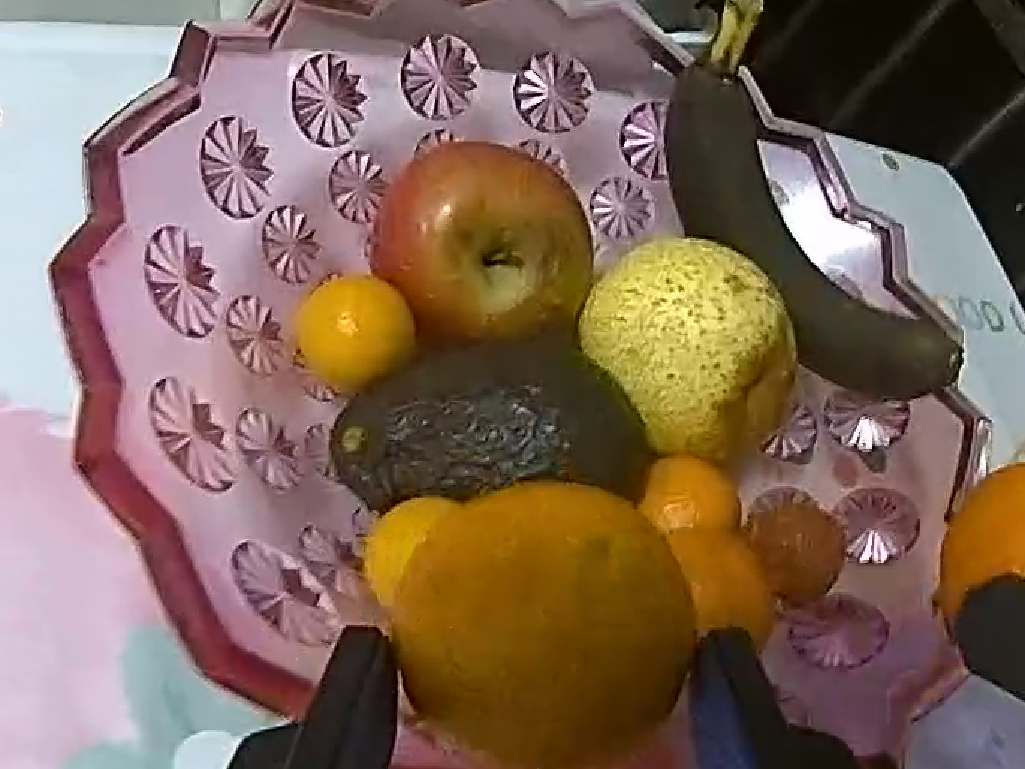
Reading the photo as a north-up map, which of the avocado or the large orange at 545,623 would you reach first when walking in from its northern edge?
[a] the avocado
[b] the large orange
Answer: a
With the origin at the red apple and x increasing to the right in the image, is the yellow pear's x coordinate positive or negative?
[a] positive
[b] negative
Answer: a
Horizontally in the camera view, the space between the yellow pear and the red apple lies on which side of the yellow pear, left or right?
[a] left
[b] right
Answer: a
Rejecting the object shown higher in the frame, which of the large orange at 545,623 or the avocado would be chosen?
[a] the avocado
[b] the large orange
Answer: b
